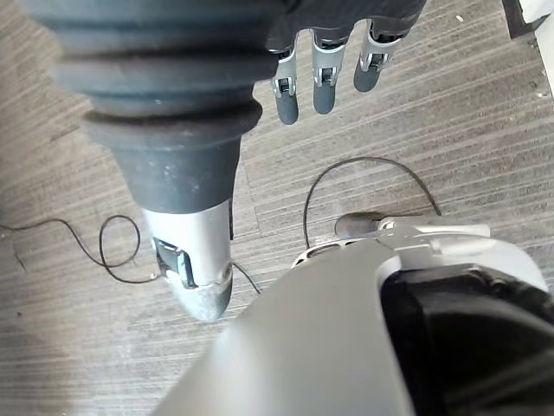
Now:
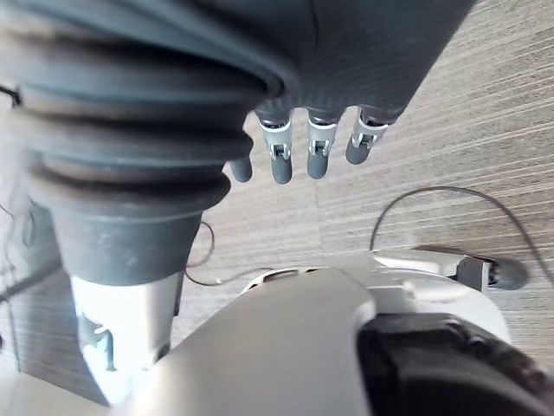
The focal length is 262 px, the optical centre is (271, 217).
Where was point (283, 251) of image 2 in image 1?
hidden
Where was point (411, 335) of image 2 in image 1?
on the gripper
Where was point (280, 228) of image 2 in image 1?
hidden
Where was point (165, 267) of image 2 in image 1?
on the gripper
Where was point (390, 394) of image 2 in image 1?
on the gripper
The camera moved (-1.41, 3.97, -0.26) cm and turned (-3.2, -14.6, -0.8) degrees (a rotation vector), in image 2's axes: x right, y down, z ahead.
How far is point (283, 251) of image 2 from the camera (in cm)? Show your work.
Same point in image 1: hidden, so can't triangulate
Depth ≈ 75.9 cm
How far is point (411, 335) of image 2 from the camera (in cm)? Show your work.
Same point in image 1: it moves with the camera, so can't triangulate
Depth ≈ 6.6 cm
